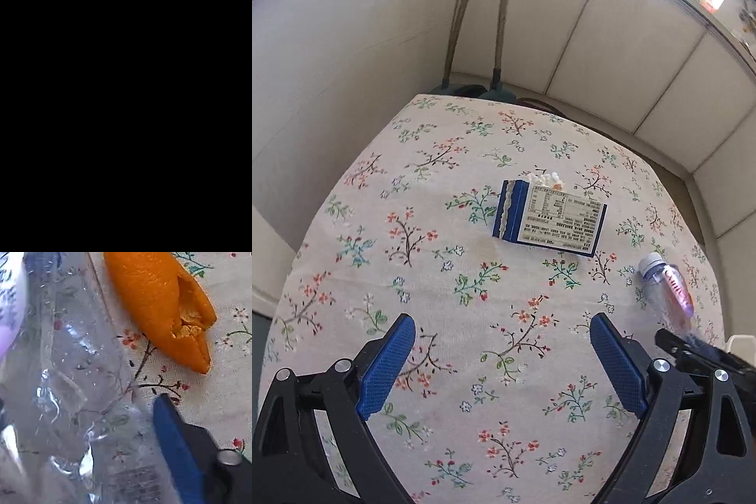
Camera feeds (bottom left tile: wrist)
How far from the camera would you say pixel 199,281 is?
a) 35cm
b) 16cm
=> b) 16cm
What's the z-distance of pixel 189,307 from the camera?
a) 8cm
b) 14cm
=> b) 14cm
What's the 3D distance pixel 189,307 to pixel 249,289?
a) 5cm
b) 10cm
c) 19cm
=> a) 5cm
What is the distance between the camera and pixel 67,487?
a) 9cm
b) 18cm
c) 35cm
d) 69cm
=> a) 9cm
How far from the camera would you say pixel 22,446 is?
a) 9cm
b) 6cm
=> a) 9cm
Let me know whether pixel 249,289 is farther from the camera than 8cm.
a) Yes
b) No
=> a) Yes
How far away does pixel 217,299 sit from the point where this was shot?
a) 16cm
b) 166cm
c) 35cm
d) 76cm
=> a) 16cm
